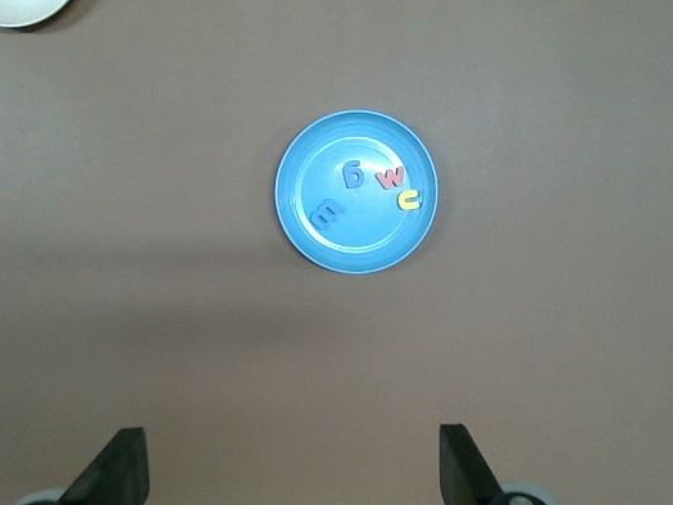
Range to the point at (41, 473)?
1: 1188 millimetres
2: 681 millimetres
=> 2
What's the z-distance of the point at (559, 208) from the camera?
1: 627 millimetres
2: 1359 millimetres
=> 1
Is the camera more than 1000 millimetres away from the point at (648, 26)?
1: No
2: Yes
=> 1
How far is the point at (187, 7) away from the point at (648, 26)?
1: 890 millimetres
2: 556 millimetres
3: 1427 millimetres
4: 2286 millimetres
=> 2
Say how far the point at (426, 172) is from the point at (404, 328).
1: 203 millimetres
2: 836 millimetres
3: 412 millimetres
4: 100 millimetres
=> 1
